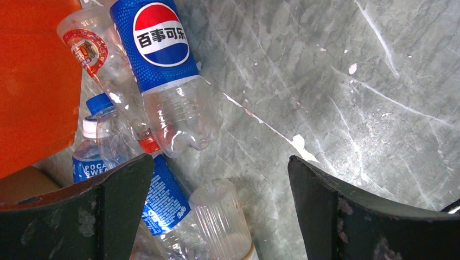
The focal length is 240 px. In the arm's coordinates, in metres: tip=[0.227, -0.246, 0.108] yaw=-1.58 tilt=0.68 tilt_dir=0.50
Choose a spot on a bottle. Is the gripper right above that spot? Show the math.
Bottle: pixel (173, 86)
Going straight down, the gripper lands at: (259, 121)
Offset right in the picture ≈ -0.063 m
Offset up in the picture ≈ 0.036 m
Picture right, in the arm's axes = (cos(yaw), sin(yaw)) = (cos(-1.58), sin(-1.58)) = (-0.009, -1.000)
Picture up, in the arm's axes = (-sin(yaw), cos(yaw)) = (1.000, -0.009)
Move = offset right · picture right + offset up · picture up = -0.063 · (-0.009, -1.000) + 0.036 · (1.000, -0.009) = (0.037, 0.063) m
New position = tip + move = (0.227, -0.246) + (0.037, 0.063) = (0.264, -0.183) m
Length of the move = √(0.037² + 0.063²) = 0.073 m
Lined up (within 0.02 m)? 0.073 ≥ 0.02, so no
